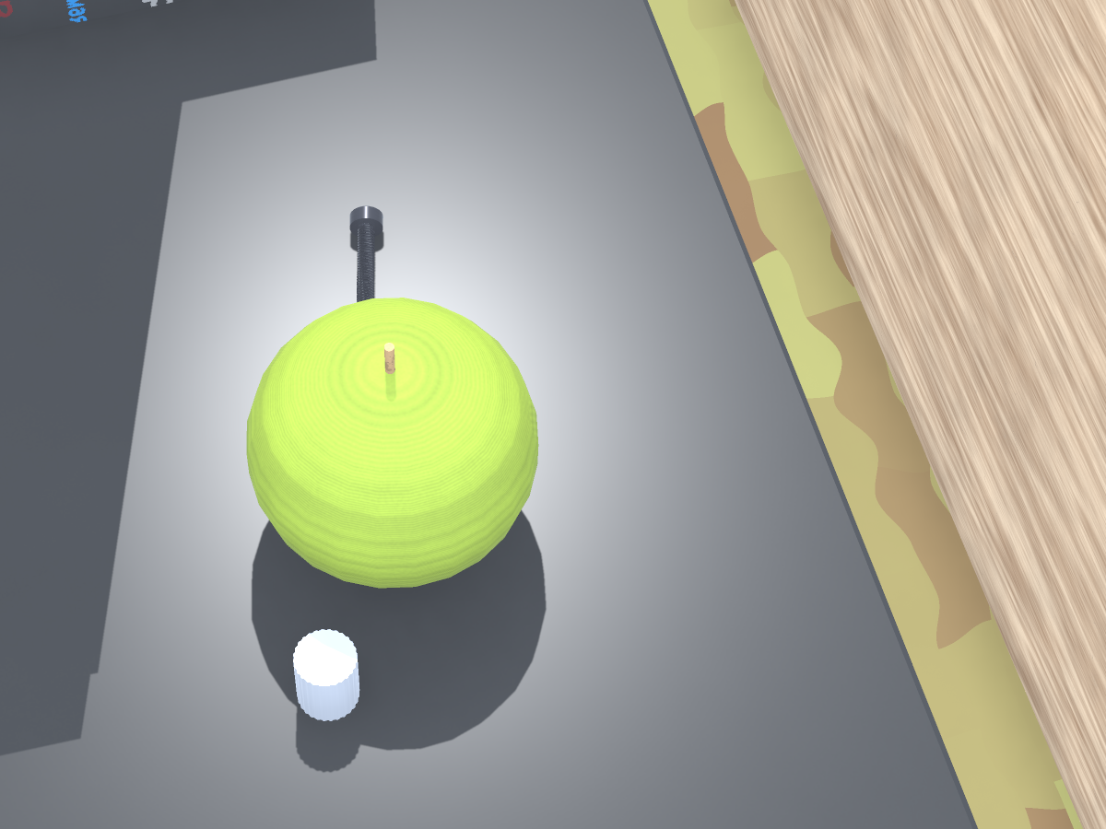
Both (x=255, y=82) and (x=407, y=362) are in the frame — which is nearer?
(x=407, y=362)

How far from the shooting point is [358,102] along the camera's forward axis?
2.634 ft

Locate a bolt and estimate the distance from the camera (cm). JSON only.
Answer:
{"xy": [366, 233], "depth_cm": 76.9}

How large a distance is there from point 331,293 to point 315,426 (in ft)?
0.34

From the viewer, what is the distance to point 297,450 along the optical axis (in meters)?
0.67

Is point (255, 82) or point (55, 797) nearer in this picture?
point (55, 797)

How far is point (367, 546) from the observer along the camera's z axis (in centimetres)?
67.3

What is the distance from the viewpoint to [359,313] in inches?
27.01

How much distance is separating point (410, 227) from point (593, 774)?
0.583 feet

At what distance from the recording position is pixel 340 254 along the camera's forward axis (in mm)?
773

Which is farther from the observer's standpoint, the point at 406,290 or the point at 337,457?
the point at 406,290

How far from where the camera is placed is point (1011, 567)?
172.9 centimetres

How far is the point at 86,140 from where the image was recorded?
792 millimetres

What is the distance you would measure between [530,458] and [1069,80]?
0.84 metres

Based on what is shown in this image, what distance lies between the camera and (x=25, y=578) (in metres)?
0.71

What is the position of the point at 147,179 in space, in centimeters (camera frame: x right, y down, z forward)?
(-11.7, -6.8, 78.6)

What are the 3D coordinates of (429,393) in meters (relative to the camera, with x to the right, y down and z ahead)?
(-0.030, -0.005, 0.669)

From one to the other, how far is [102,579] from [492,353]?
122mm
